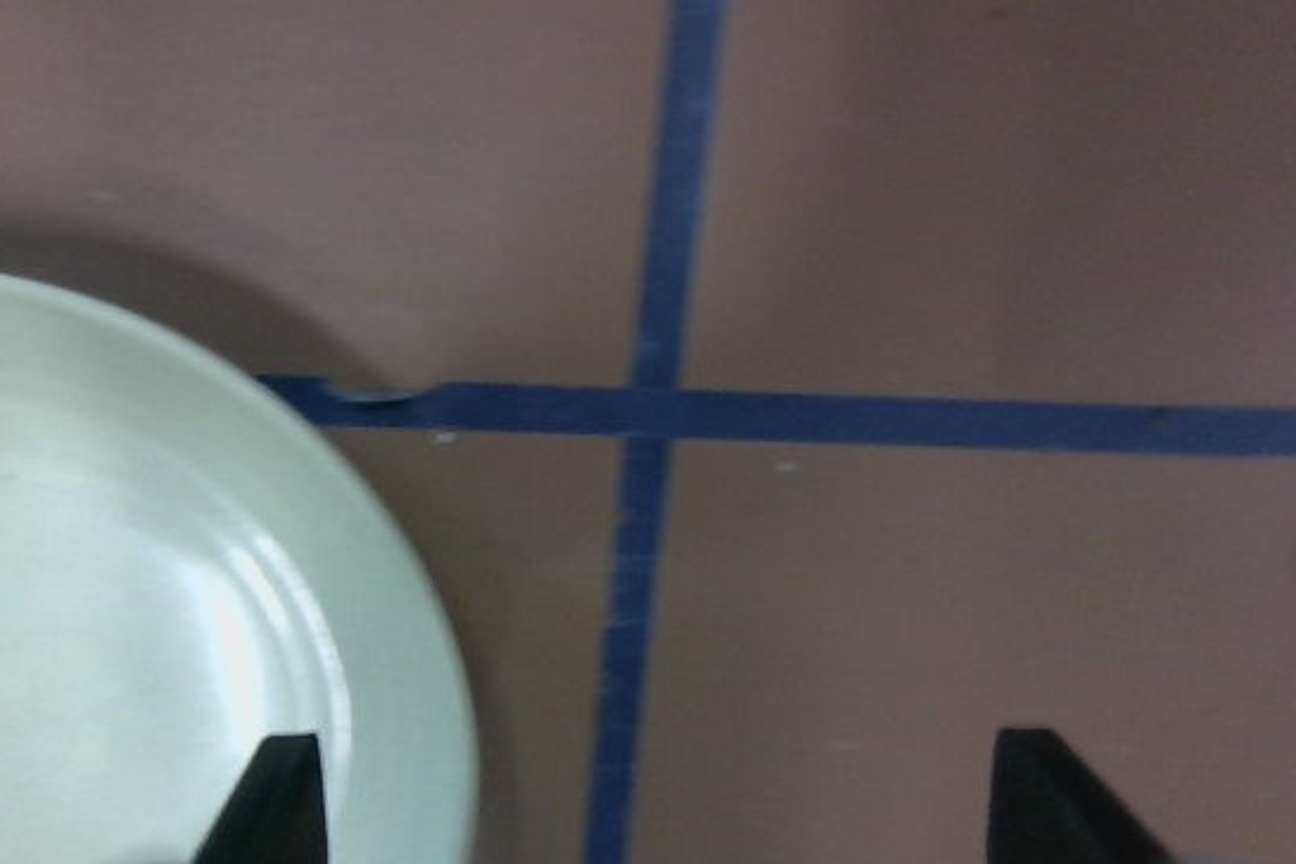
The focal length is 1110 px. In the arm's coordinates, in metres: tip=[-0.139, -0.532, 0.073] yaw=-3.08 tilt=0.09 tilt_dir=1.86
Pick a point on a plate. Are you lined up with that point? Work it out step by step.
Plate: at (89, 570)
Spot straight below the gripper: (631, 582)
Offset right in the picture ≈ -0.108 m
Offset up in the picture ≈ 0.006 m
Picture right, in the arm's axes = (cos(yaw), sin(yaw)) = (cos(-3.08), sin(-3.08)) = (-0.998, -0.062)
Picture up, in the arm's axes = (-sin(yaw), cos(yaw)) = (0.062, -0.998)
Move = offset right × picture right + offset up × picture up = -0.108 × (-0.998, -0.062) + 0.006 × (0.062, -0.998) = (0.108, 0.001) m
Goal = tip + move = (-0.139, -0.532) + (0.108, 0.001) = (-0.031, -0.531) m
Length of the move = √(0.108² + 0.001²) = 0.108 m
Lined up (within 0.02 m)? 0.108 ≥ 0.02, so no
